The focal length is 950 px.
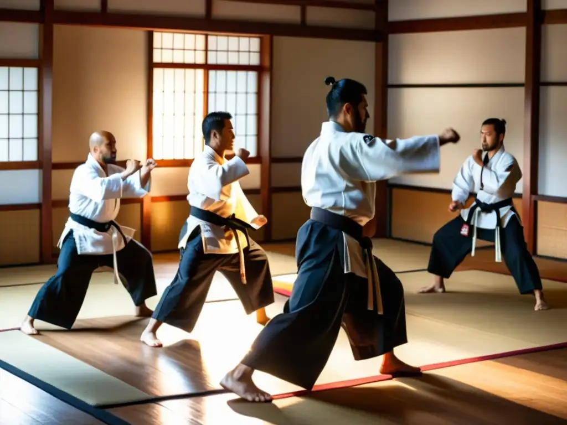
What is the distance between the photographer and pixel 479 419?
3.68 meters

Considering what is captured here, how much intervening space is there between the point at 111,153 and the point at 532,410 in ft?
8.54

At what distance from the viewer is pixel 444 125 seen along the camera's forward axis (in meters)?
8.70

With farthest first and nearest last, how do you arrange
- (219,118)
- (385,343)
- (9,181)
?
(9,181), (219,118), (385,343)

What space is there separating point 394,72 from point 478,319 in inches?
162

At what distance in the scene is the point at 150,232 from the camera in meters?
8.08

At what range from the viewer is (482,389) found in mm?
4086

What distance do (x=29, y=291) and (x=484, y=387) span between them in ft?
11.0

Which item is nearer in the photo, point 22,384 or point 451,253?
point 22,384

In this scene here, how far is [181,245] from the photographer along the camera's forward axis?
4.97m

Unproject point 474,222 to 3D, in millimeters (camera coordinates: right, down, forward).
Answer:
(1229, 62, 6137)

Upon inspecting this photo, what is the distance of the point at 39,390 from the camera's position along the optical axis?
158 inches

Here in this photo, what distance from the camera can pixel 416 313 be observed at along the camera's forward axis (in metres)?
5.67

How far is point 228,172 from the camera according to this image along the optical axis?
186 inches

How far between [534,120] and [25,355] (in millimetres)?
4874

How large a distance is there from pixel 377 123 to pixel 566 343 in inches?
181

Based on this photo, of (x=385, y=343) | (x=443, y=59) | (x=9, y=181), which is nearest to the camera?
(x=385, y=343)

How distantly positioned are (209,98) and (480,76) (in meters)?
2.39

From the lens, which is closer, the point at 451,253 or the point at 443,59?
the point at 451,253

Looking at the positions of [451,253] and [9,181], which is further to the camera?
[9,181]

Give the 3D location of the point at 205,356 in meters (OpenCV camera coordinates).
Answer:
(-0.38, 0.70, 4.63)

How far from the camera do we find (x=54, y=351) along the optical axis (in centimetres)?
472

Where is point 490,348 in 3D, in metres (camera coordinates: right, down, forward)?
(1.05, 0.69, 4.84)
